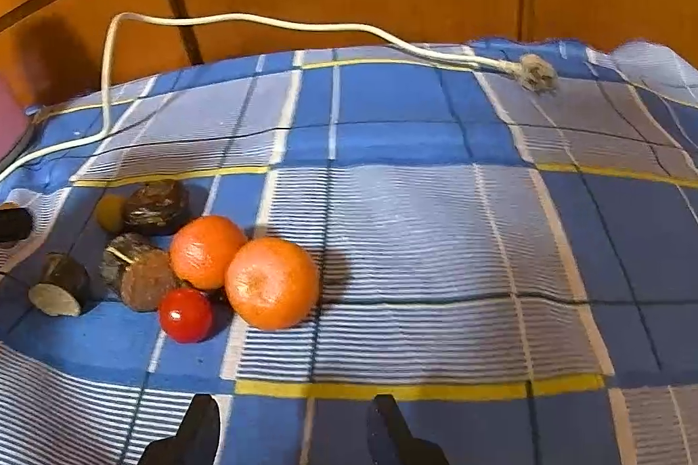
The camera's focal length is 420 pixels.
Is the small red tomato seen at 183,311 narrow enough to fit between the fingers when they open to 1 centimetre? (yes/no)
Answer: No
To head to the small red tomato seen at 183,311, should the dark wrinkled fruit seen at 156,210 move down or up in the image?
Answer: Down
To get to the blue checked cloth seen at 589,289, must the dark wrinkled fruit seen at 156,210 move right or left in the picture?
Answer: Right
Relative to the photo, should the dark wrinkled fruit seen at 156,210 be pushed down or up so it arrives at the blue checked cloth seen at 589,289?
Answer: Down
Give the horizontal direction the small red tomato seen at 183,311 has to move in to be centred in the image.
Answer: Right
